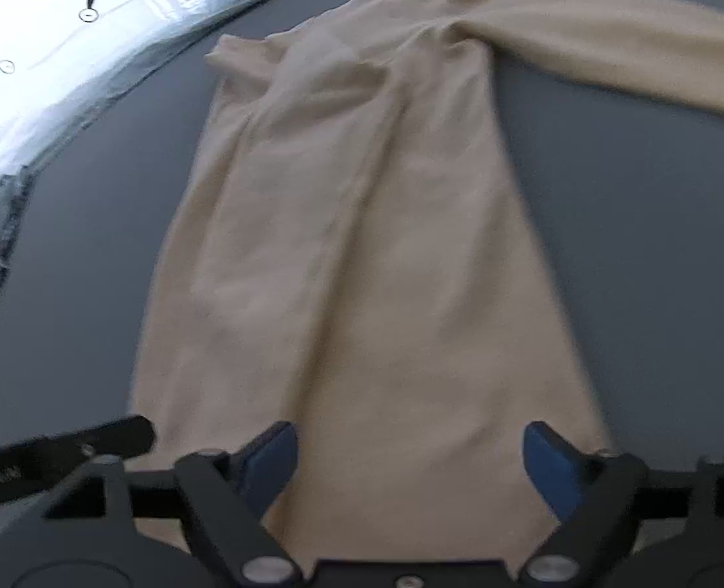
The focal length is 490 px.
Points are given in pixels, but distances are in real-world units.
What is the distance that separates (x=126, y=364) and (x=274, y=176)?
16.4cm

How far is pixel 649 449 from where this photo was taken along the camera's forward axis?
0.144 m

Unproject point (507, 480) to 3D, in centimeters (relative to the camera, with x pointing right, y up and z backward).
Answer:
(5.2, -6.9, -16.3)

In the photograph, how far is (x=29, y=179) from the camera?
0.704 meters

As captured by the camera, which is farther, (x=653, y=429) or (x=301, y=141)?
(x=301, y=141)

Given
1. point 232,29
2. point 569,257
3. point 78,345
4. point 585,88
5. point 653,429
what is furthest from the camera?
point 232,29

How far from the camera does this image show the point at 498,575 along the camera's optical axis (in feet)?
0.163

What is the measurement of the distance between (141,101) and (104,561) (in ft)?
2.130

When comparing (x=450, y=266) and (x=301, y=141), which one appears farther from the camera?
(x=301, y=141)

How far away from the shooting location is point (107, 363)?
0.321m

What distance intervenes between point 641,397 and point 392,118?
0.663ft

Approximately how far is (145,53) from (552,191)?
2.098 feet

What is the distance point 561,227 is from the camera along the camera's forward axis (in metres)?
0.202

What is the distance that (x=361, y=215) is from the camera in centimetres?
25.3

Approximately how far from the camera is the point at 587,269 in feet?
0.614

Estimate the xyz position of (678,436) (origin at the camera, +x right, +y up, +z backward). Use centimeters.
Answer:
(11.1, -5.1, -14.0)

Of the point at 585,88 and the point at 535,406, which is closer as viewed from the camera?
the point at 535,406

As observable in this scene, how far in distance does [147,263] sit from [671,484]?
364mm

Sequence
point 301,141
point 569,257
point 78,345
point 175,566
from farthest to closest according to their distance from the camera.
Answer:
point 78,345, point 301,141, point 569,257, point 175,566

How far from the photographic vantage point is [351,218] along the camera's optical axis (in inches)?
9.70

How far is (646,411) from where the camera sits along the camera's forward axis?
150mm

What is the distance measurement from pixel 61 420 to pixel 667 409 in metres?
0.402

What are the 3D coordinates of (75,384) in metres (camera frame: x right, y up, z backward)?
(-0.231, -0.069, -0.335)
